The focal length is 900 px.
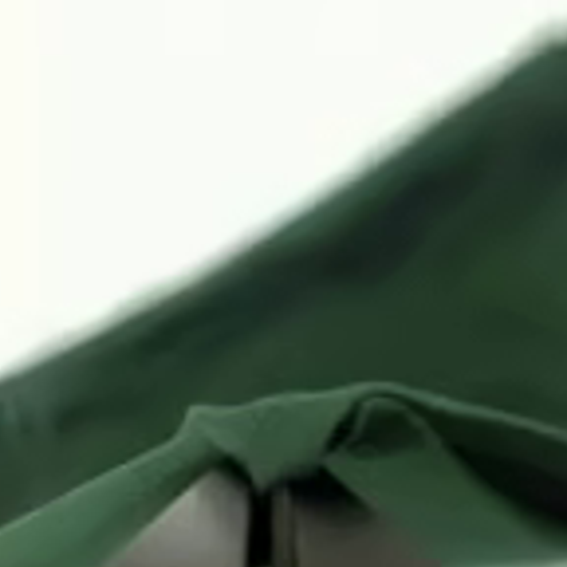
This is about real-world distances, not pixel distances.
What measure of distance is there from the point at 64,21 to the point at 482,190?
286mm

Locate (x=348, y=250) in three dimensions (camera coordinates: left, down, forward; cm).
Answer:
(-2.4, -1.3, 33.8)

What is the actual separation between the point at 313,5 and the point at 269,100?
1.68 inches

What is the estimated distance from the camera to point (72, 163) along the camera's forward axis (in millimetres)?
478

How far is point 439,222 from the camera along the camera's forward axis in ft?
1.046

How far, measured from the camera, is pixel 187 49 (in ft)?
1.407

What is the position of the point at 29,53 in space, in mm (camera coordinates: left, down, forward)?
(146, -132, 515)

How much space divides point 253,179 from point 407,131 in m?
0.080

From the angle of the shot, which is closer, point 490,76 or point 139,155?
point 490,76

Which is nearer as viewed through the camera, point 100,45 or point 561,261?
point 561,261

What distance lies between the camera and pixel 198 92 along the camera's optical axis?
0.420 meters

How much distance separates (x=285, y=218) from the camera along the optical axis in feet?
1.245

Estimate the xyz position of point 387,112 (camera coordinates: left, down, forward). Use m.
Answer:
(-0.040, -0.066, 0.349)

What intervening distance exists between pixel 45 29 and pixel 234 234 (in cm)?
19.8

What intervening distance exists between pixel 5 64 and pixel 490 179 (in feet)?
1.097

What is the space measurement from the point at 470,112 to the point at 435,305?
0.227ft

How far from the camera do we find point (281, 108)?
385 mm

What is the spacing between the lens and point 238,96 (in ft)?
1.323

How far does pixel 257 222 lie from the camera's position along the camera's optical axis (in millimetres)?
390

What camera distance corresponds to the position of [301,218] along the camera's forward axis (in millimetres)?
373
